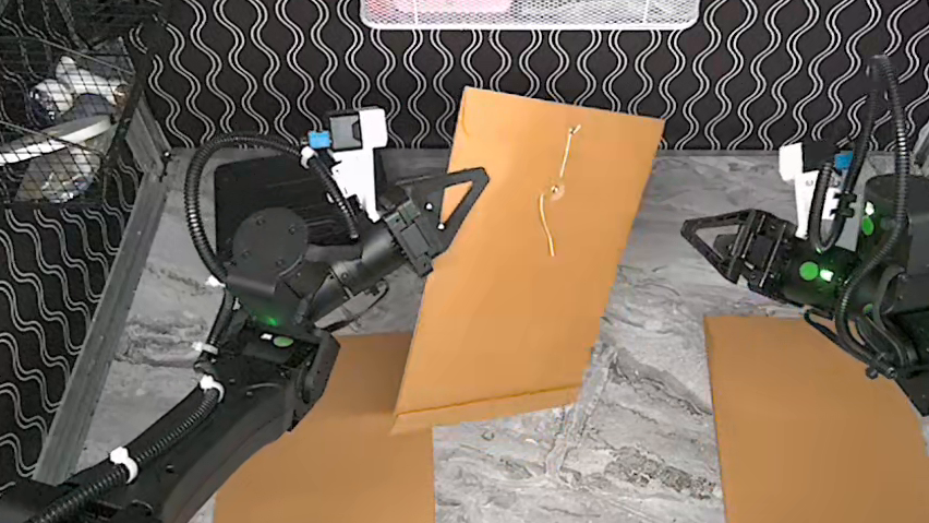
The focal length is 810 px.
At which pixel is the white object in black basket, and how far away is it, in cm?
(73, 109), 88.2 cm
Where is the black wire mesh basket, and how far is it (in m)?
(31, 94), 0.856 m
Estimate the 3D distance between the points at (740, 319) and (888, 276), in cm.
45.3
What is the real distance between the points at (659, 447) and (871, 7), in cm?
63.9
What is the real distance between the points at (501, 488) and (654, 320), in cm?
29.7
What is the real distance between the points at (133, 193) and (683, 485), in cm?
89.6
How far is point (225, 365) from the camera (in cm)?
61.3
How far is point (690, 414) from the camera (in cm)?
96.1
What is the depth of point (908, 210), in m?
0.586
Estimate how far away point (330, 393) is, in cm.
67.1
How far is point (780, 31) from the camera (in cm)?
110.7
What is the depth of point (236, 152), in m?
1.254
